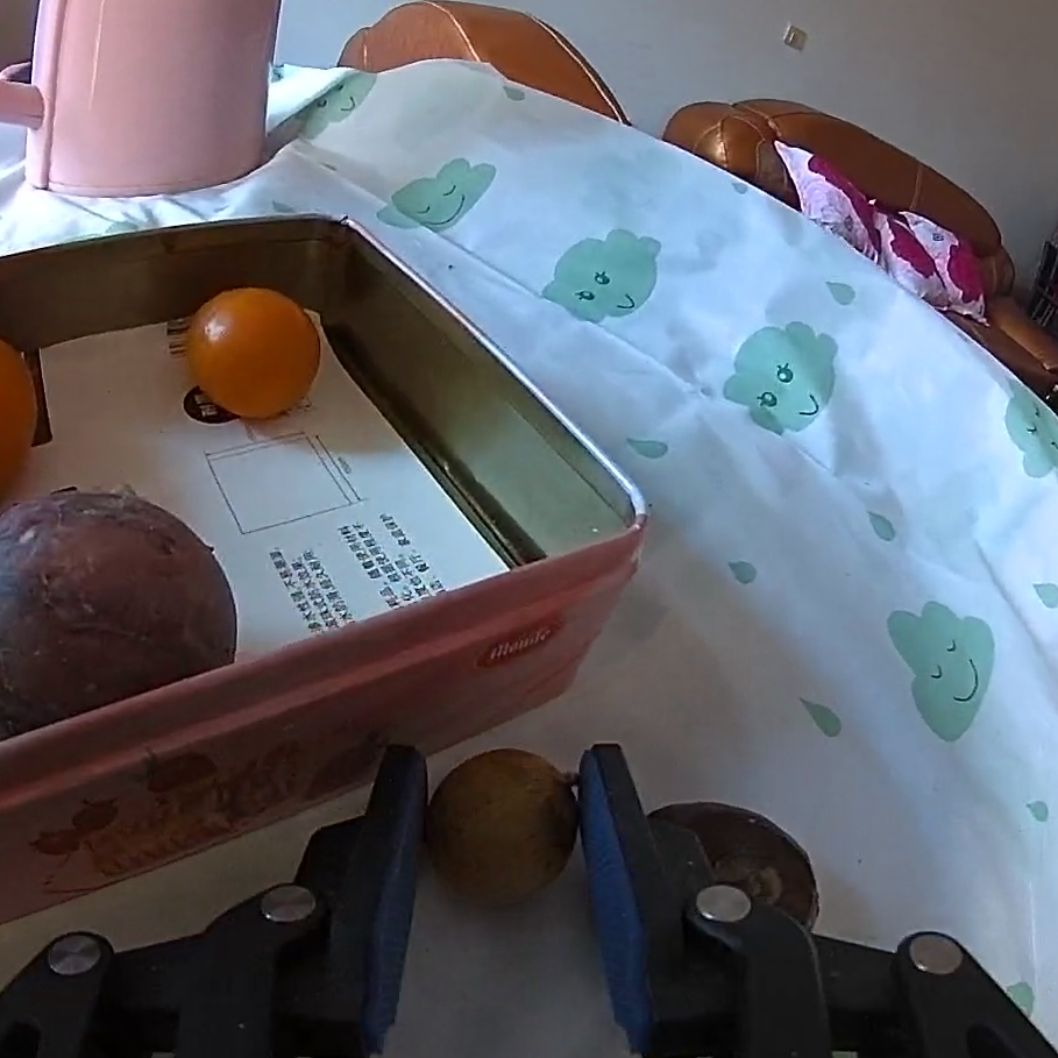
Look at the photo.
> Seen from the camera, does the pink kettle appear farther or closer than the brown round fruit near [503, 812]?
farther
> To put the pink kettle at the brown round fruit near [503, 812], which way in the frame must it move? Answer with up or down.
down
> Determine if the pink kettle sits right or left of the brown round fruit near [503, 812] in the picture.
left
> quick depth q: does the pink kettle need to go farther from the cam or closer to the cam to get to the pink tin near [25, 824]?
closer
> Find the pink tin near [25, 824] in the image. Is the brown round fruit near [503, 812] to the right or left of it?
right
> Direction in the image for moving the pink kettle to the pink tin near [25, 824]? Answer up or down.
down
